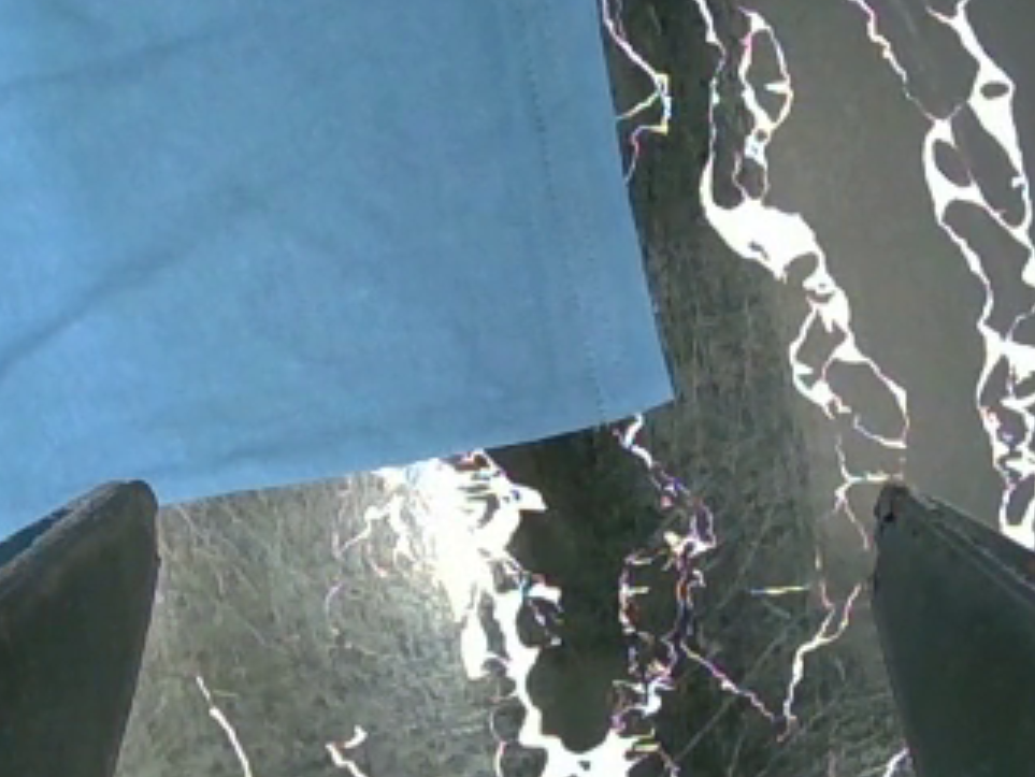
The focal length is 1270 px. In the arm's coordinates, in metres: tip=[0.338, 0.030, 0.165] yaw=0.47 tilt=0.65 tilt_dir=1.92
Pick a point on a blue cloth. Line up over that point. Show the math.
Blue cloth: pixel (43, 75)
Where the gripper would land: (452, 291)
Gap right in the picture ≈ -0.090 m
Gap up in the picture ≈ 0.051 m
Picture right, in the arm's axes = (cos(yaw), sin(yaw)) = (cos(0.47), sin(0.47)) = (0.892, 0.453)
Picture up, in the arm's axes = (-sin(yaw), cos(yaw)) = (-0.453, 0.892)
Move = gap right × picture right + gap up × picture up = -0.090 × (0.892, 0.453) + 0.051 × (-0.453, 0.892) = (-0.103, 0.005) m
Target = tip + move = (0.338, 0.030) + (-0.103, 0.005) = (0.235, 0.035) m
Length of the move = √((-0.103)² + 0.005²) = 0.103 m
Already lined up (within 0.02 m)? 0.103 ≥ 0.02, so no
